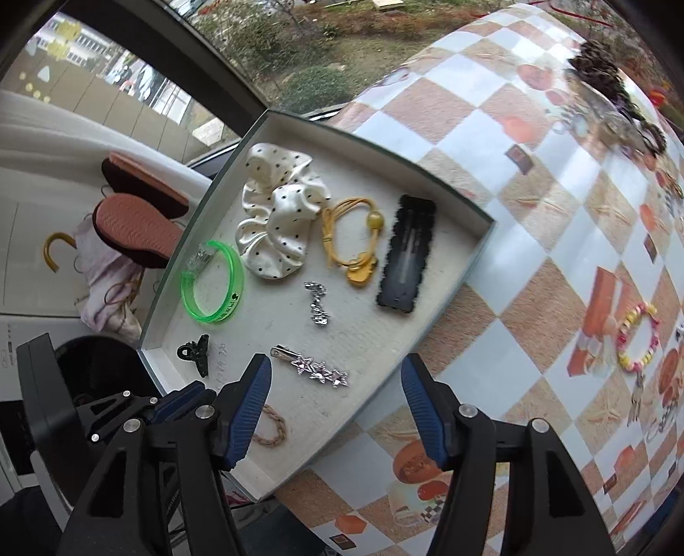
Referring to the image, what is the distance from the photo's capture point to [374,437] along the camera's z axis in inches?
7.10

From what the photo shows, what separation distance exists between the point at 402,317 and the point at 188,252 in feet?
0.67

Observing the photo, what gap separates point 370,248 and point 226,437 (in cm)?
14.9

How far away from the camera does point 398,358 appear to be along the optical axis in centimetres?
17.8

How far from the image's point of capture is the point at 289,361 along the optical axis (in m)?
0.20

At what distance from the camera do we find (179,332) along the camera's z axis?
246mm

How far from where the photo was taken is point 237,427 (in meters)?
0.07

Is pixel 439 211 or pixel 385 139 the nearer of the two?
pixel 439 211

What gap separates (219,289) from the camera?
0.23 meters

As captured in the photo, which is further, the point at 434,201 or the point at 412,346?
the point at 434,201

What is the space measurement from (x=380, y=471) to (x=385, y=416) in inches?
2.12

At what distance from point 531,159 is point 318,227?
0.638ft

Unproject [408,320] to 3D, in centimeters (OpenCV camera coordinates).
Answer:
(4.6, 2.9, 17.9)

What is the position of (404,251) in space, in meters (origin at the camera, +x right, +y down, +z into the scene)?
(0.043, -0.018, 0.180)

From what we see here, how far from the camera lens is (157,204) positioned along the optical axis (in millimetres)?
446

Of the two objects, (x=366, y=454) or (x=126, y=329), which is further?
(x=126, y=329)

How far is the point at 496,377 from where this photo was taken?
16.1cm
